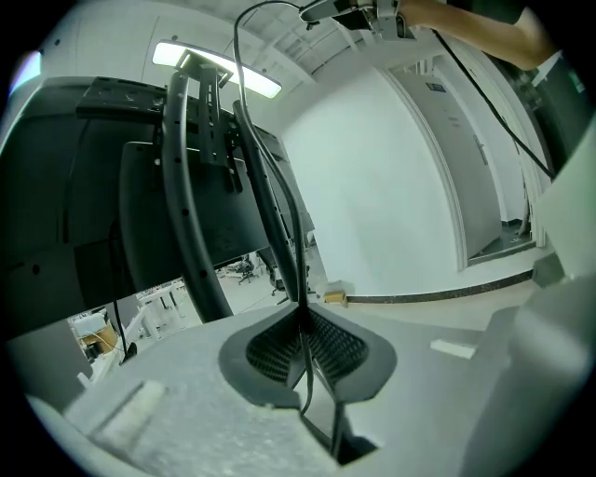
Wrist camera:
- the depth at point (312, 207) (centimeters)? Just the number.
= 161.1
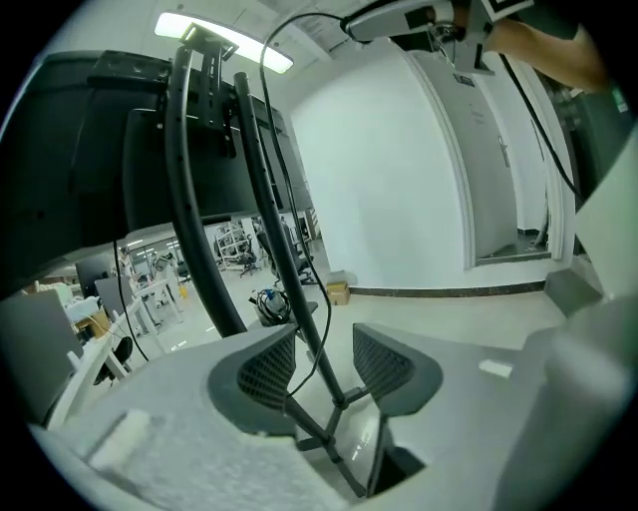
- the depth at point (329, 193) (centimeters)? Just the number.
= 150.4
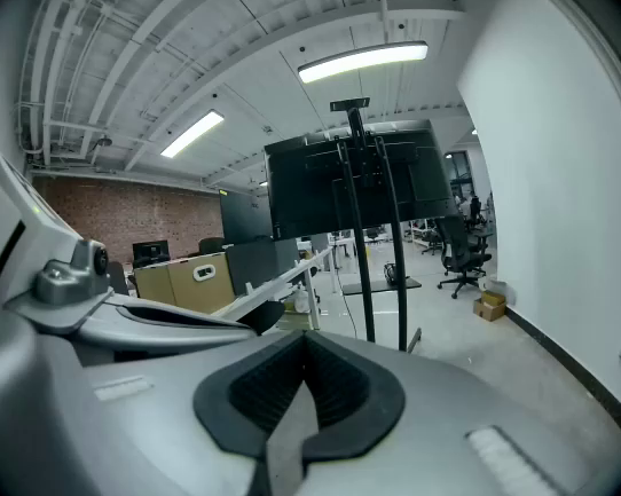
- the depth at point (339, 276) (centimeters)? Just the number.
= 361.0
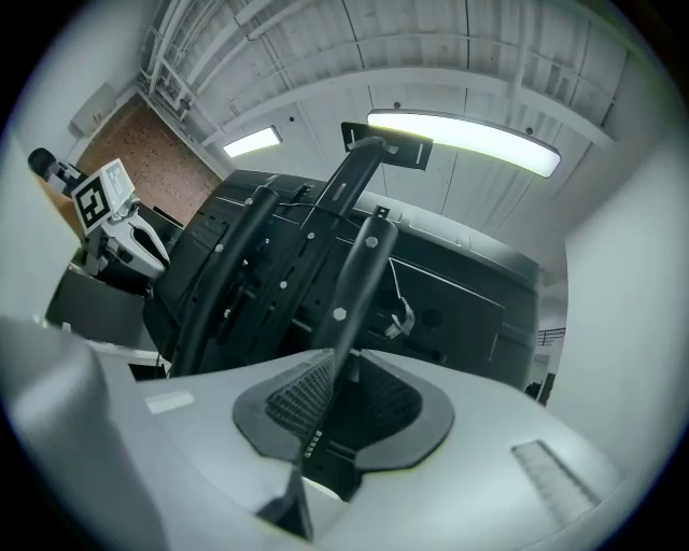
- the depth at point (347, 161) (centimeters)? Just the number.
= 29.9
